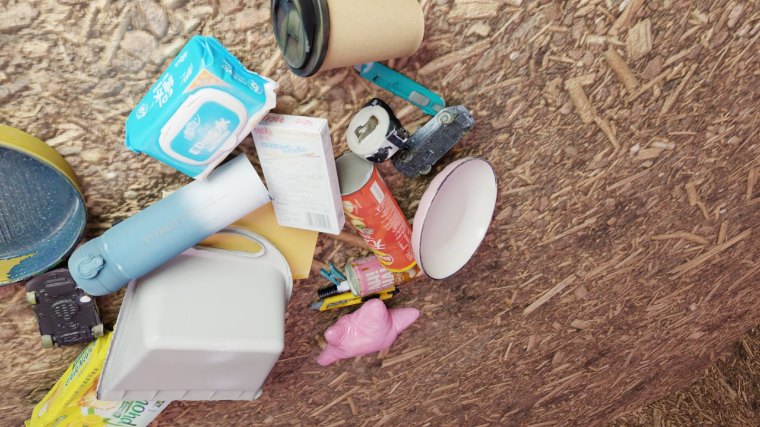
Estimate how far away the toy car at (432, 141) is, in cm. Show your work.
Edge pixels: (400, 172), (465, 107)
Real size across the view ≈ 12.1 cm
Size in pixels = √((465 − 400)² + (172 − 107)²) = 92 px
Focal length ≈ 540 px
Distance = focal length × real size / size in pixels = 540 × 12.1 / 92 = 71.0 cm
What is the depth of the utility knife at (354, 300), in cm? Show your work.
Edge pixels: (309, 306), (399, 290)
Real size across the view ≈ 15.6 cm
Size in pixels = √((399 − 309)² + (306 − 290)²) = 91 px
Distance = focal length × real size / size in pixels = 540 × 15.6 / 91 = 92.6 cm
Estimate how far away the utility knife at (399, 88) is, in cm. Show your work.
Edge pixels: (360, 64), (440, 110)
Real size across the view ≈ 11.0 cm
Size in pixels = √((440 − 360)² + (110 − 64)²) = 92 px
Distance = focal length × real size / size in pixels = 540 × 11.0 / 92 = 64.6 cm
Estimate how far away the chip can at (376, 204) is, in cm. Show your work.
Edge pixels: (339, 156), (408, 269)
Real size across the view ≈ 18.3 cm
Size in pixels = √((408 − 339)² + (269 − 156)²) = 132 px
Distance = focal length × real size / size in pixels = 540 × 18.3 / 132 = 74.9 cm
